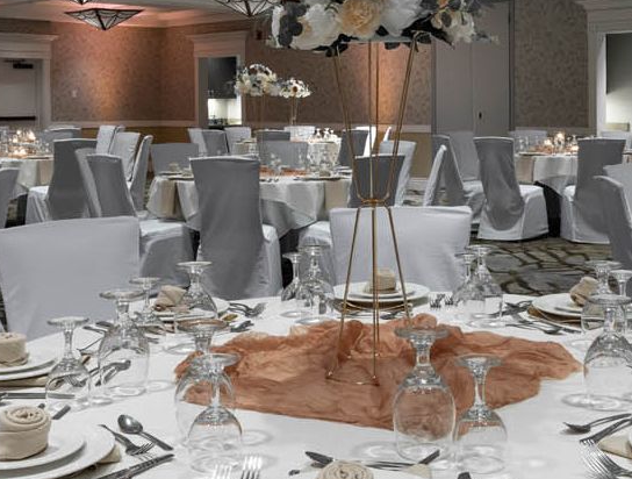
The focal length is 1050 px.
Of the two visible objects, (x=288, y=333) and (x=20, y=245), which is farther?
(x=20, y=245)

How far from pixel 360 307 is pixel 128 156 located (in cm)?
828

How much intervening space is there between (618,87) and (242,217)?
423 inches

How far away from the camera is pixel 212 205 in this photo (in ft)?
19.5

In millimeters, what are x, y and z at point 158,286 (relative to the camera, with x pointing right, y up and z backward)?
(-356, -104, -2441)

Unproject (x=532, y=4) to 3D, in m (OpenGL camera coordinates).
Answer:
(2.93, 3.18, -13.79)

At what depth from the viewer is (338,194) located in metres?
7.14

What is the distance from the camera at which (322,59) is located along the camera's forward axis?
634 inches

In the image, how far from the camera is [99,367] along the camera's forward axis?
6.31ft

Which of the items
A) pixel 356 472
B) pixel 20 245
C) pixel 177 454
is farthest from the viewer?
pixel 20 245

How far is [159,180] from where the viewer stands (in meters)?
7.20

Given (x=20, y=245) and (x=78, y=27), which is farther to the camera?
(x=78, y=27)

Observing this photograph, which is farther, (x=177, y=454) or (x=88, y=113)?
(x=88, y=113)

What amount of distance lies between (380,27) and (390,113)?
15701 millimetres

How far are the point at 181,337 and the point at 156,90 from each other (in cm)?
1854

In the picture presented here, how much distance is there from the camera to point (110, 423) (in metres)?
1.81

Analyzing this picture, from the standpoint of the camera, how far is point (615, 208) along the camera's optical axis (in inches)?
162

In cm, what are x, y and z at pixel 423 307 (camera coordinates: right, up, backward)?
(26, -16, -257)

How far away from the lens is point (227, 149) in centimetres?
1004

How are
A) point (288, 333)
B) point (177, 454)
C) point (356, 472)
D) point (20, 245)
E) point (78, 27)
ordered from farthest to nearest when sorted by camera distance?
point (78, 27)
point (20, 245)
point (288, 333)
point (177, 454)
point (356, 472)

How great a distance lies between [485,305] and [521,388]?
0.54 m

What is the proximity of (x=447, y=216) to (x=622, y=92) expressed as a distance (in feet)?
41.4

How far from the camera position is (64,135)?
1255 centimetres
